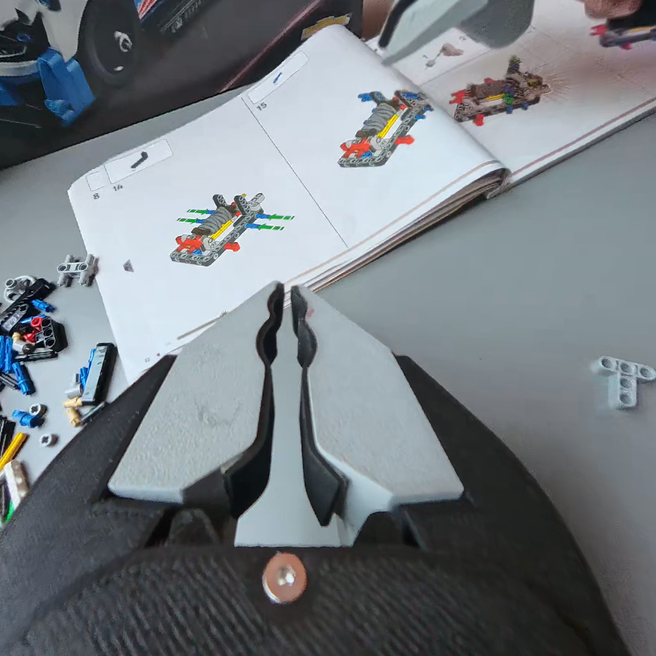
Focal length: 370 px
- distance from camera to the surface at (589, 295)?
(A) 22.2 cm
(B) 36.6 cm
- (A) 22.2 cm
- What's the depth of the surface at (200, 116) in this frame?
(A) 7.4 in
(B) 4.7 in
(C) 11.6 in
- (C) 11.6 in
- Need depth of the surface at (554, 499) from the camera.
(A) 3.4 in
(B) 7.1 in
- (B) 7.1 in
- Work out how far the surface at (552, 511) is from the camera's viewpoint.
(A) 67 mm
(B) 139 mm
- (A) 67 mm
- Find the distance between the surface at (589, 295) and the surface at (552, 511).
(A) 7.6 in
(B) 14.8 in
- (A) 7.6 in
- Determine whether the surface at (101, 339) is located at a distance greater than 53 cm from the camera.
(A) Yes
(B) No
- (B) No
